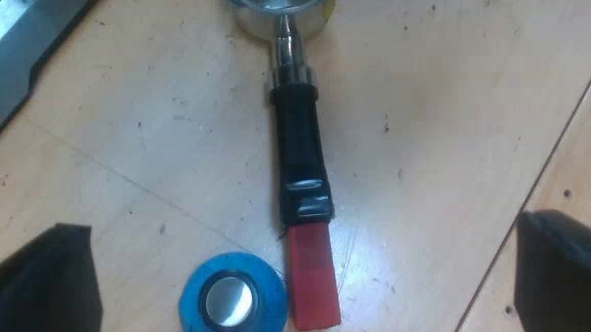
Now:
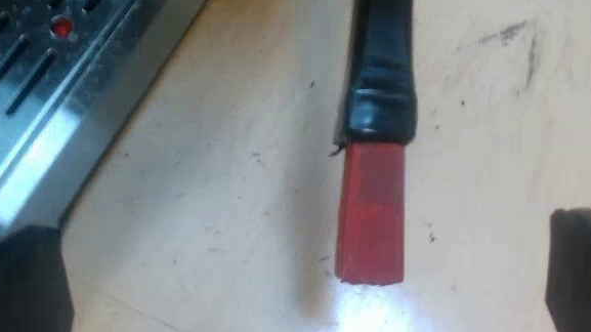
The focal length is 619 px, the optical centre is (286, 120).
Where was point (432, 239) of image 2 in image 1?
[386, 129]
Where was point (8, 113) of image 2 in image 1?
out of view
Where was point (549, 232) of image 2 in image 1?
[497, 132]
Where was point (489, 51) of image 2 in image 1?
out of view
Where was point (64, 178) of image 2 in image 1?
[38, 30]
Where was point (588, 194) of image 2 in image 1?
[540, 101]
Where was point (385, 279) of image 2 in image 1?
moved
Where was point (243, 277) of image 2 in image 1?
[204, 145]
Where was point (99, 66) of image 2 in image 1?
out of view
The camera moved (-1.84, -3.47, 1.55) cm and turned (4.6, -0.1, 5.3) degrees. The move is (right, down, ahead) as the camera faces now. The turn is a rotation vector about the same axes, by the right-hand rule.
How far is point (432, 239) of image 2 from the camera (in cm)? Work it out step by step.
Match in image 1: (386, 129)
Lens distortion: small
Corrected for the turn = (386, 129) rotated by (-4.6, 0.1, -5.3) degrees = (390, 169)
Parallax in y = 169 − 239 = -70 px
Pixels from centre = 169 − 120 = 49 px
Depth = (focal length × move down − pixels from centre × move ahead) ÷ parallax = (619 × (-3.47) − 49 × 1.55) ÷ (-70) = (-2147.93 − 75.95) ÷ (-70) = -2223.88 ÷ (-70) = 31.8 cm
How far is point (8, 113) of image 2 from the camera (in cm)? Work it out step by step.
Match in image 1: out of view, so can't triangulate
Estimated depth ≈ 28.2 cm
